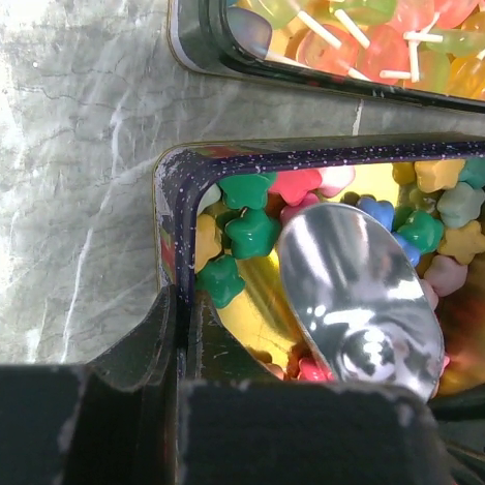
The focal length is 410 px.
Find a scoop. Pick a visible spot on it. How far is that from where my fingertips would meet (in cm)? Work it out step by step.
Where the fingertips would meet: at (190, 299), depth ~ 14.9 cm
Scoop: at (358, 302), depth ~ 18.4 cm
Ahead = object depth - fingertip depth = 18.4 - 14.9 = 3.5 cm
Right of the fingertips ~ 7.5 cm
Down from the fingertips ~ 0.6 cm
Distance = sqrt(ahead**2 + right**2 + down**2) = sqrt(3.5**2 + 7.5**2 + 0.6**2) = 8.3 cm
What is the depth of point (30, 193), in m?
0.151
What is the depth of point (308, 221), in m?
0.173
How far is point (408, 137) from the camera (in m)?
0.172
